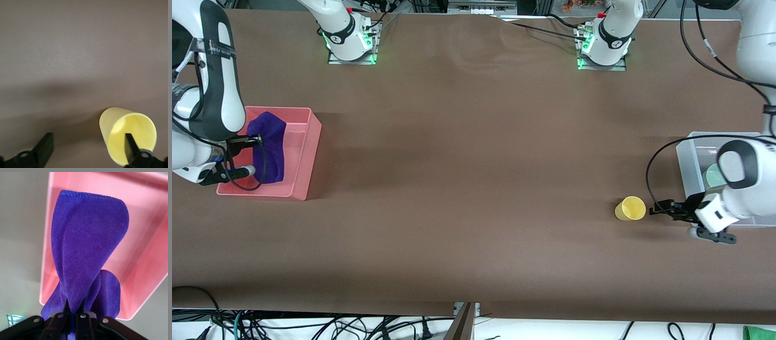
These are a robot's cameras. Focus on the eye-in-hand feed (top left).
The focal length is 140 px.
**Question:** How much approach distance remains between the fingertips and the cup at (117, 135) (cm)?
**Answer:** 10.1 cm.

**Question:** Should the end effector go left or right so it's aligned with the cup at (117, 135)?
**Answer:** Right.

